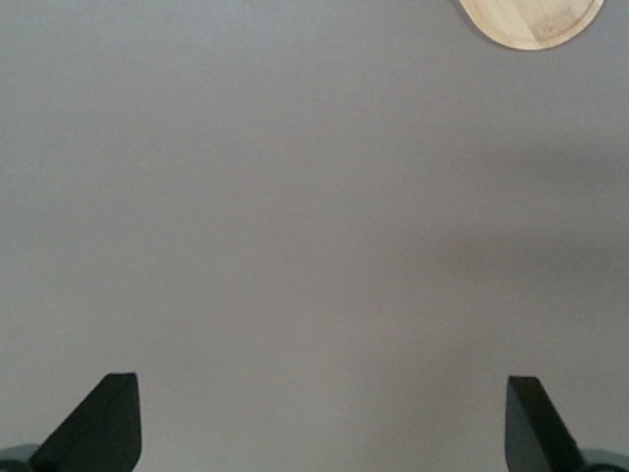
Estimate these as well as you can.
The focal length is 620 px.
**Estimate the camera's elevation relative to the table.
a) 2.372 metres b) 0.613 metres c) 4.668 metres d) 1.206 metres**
b)

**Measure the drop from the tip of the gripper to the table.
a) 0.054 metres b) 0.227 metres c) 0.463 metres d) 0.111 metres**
c)

